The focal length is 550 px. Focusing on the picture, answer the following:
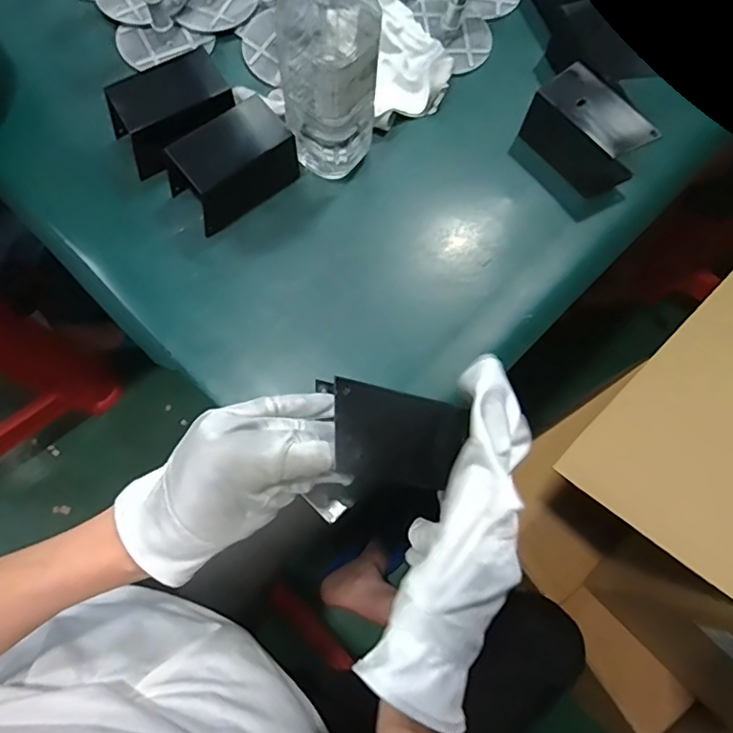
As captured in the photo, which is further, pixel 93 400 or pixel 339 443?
pixel 93 400

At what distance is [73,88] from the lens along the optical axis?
0.521 meters

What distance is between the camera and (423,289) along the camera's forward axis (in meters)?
0.491

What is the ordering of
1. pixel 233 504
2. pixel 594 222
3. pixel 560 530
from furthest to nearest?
pixel 560 530 → pixel 594 222 → pixel 233 504

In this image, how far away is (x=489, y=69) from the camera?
56.2 cm

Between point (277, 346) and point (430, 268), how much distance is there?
6.10 inches

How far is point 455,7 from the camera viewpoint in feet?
1.756

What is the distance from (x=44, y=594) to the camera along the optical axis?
1.078 ft

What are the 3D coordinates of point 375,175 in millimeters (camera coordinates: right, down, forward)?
(9, -180, 514)

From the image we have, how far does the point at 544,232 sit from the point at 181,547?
409 millimetres

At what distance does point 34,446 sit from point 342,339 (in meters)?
0.947

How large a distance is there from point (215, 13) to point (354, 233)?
0.923ft

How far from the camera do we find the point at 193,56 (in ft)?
1.586

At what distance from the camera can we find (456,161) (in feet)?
1.723

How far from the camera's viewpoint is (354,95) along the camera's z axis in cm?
42.1

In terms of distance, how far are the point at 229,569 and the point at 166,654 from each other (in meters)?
0.227

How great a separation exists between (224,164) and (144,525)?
0.935 ft

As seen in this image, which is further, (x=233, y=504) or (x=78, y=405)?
(x=78, y=405)

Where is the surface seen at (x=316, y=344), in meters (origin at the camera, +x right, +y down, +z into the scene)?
(-0.044, -0.020, 0.482)

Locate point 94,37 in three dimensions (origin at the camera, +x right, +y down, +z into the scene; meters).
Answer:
(-0.270, -0.326, 0.542)

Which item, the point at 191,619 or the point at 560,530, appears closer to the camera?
the point at 191,619

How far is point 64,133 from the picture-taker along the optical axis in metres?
0.514

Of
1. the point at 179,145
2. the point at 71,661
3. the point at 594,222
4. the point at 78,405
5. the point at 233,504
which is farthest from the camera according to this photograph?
the point at 78,405
